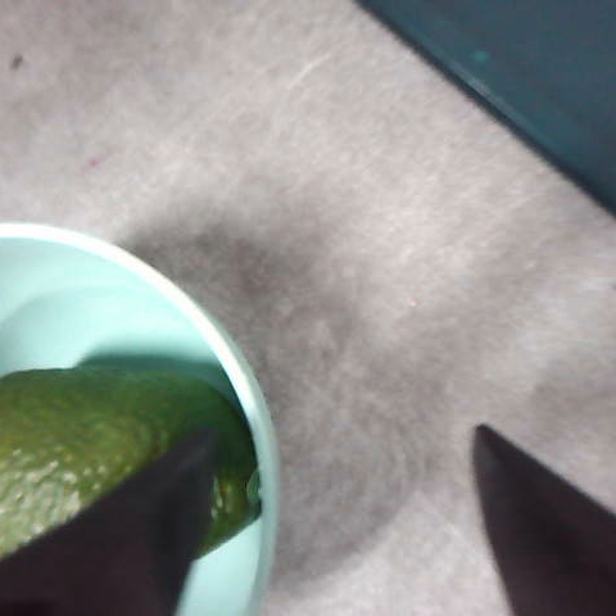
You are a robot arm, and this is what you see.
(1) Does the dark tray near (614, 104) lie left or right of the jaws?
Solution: I'm going with right.
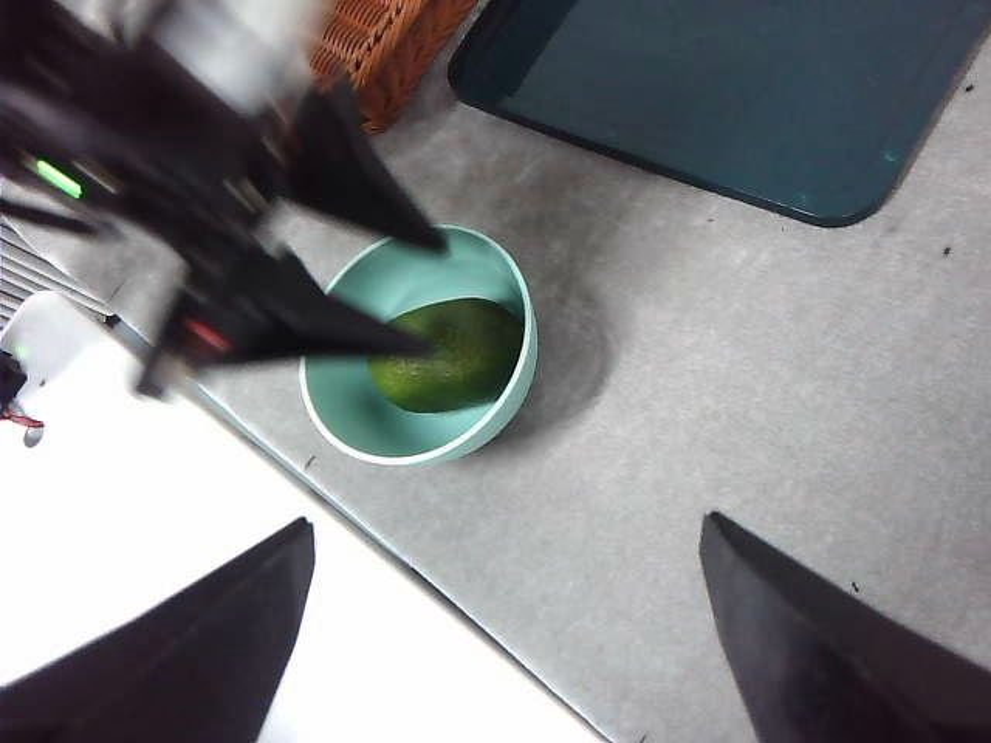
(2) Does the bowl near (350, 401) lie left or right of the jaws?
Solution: I'm going with left.
